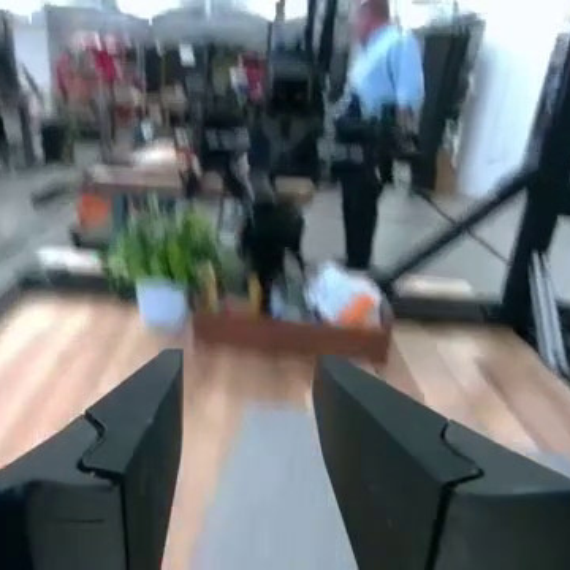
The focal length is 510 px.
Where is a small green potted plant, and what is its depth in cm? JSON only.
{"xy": [162, 250], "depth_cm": 63.9}
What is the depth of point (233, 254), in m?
0.684
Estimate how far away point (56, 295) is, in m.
0.786
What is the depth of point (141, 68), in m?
4.785
